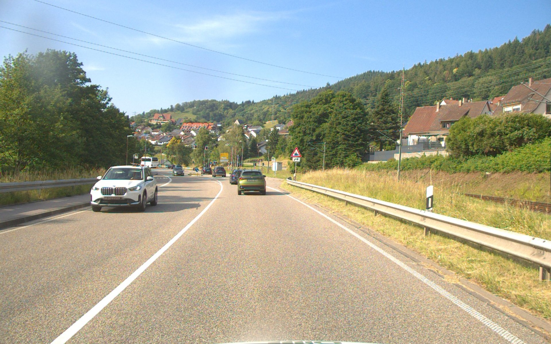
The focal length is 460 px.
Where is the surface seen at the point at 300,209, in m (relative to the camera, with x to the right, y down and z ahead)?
(0.77, 1.49, 17.97)

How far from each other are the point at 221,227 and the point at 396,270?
237 inches

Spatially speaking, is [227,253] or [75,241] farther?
[75,241]

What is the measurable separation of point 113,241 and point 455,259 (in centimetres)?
684

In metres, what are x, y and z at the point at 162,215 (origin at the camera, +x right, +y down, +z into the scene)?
(-3.88, 1.47, 15.35)

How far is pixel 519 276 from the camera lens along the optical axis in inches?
234

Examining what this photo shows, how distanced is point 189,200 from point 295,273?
54.8ft

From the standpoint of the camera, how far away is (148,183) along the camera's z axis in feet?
59.1

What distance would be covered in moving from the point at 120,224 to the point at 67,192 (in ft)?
32.5

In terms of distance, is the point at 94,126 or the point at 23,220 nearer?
the point at 23,220

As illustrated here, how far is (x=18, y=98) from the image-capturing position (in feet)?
94.3

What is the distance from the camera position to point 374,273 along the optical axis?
6.92m

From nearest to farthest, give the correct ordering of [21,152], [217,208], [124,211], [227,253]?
1. [227,253]
2. [124,211]
3. [217,208]
4. [21,152]

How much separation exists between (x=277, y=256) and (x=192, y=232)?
12.6 feet

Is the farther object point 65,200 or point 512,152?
point 512,152

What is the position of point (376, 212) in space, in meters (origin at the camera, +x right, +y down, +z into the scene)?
(2.81, 1.22, 13.58)

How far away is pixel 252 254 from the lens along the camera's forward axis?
8450mm

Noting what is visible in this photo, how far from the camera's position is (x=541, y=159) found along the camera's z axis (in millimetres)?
41938

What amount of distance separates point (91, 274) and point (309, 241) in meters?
4.80

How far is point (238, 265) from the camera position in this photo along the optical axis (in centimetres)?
750

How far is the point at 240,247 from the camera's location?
30.2 feet

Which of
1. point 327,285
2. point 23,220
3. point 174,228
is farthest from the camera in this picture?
point 23,220

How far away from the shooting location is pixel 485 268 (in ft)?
21.2
